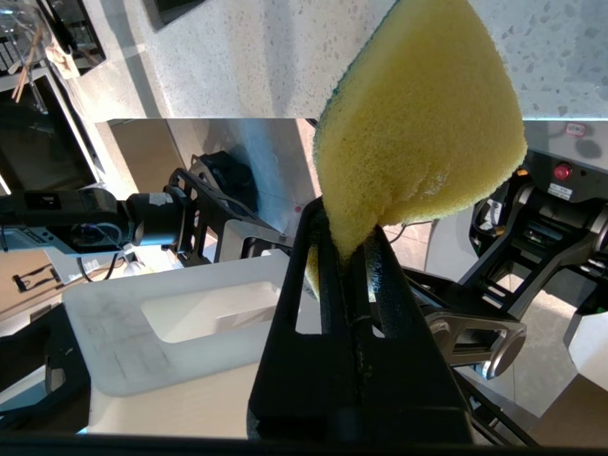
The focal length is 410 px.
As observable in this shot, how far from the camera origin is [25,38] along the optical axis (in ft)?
3.616

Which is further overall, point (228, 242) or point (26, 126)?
point (26, 126)

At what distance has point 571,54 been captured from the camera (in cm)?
14.6

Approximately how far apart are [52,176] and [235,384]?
140.0 cm

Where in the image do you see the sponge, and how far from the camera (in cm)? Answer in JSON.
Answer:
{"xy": [417, 120], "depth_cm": 10.9}

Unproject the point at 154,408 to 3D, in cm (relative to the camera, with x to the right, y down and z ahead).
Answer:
(-10.4, 12.4, 27.7)

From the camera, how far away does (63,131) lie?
4.430 feet

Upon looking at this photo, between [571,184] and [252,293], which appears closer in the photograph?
[252,293]

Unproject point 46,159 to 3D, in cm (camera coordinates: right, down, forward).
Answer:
(-88.6, -23.5, 136.6)

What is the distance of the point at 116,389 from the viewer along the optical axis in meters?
0.267

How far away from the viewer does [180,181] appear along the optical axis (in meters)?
0.712

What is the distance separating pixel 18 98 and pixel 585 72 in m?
1.487

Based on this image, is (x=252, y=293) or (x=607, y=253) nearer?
(x=252, y=293)

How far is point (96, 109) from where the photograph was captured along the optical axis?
1044mm

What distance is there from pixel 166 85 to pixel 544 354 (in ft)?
4.308

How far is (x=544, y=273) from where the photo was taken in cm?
82.9

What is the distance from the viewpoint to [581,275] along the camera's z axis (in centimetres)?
96.9

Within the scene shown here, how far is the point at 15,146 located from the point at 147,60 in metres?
1.053
